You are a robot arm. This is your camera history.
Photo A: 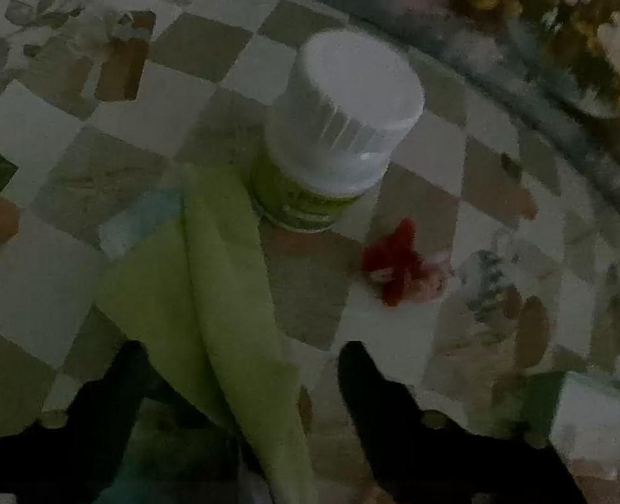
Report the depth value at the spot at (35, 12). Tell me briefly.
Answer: About 0.209 m.
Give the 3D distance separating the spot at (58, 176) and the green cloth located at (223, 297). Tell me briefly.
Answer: It comes to 0.123 m.
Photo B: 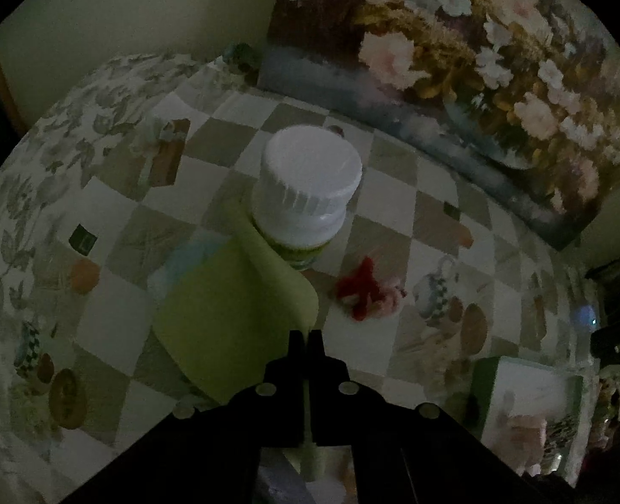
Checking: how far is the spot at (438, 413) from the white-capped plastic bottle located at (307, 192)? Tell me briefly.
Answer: Roughly 0.102 m in a straight line.
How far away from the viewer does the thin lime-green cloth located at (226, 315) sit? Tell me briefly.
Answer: It's roughly 0.161 m from the lens.
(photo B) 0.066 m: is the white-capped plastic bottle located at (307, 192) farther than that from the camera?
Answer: Yes.
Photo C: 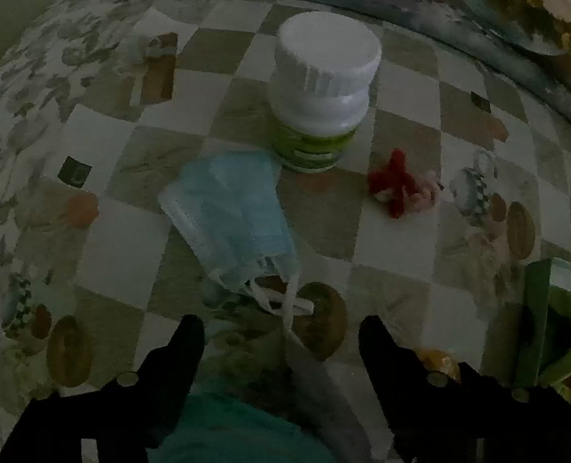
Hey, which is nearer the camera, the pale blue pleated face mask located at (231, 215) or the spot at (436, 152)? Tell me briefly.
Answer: The pale blue pleated face mask located at (231, 215), I think.
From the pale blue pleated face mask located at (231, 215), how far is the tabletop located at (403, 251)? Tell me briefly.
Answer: 0.121 m or so.
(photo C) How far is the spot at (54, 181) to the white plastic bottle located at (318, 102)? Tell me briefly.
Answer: Around 0.201 m.
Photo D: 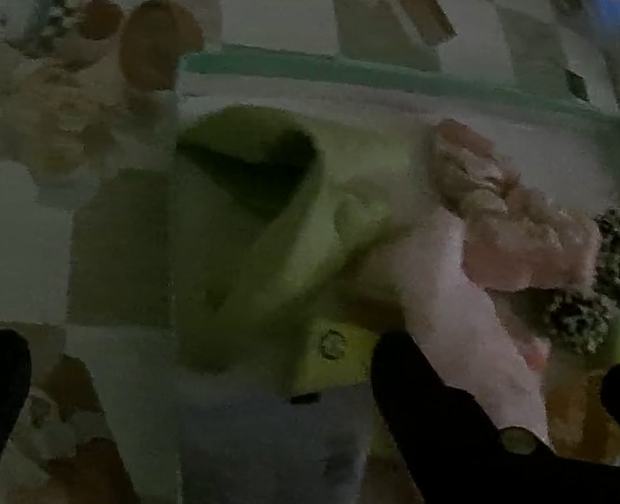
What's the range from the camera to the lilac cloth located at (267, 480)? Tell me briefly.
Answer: About 0.158 m from the camera.
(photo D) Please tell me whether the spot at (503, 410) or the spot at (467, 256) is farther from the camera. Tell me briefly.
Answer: The spot at (467, 256) is deeper.
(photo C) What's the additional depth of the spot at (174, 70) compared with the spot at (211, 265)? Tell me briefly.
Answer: The gap is 0.050 m.
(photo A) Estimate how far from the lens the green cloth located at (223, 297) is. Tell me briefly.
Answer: 0.161 m.
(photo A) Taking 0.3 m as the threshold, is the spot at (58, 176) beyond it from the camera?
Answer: No.
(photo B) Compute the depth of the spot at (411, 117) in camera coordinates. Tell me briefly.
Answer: Estimated at 0.284 m.
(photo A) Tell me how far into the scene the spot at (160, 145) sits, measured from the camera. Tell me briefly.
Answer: 0.202 m.
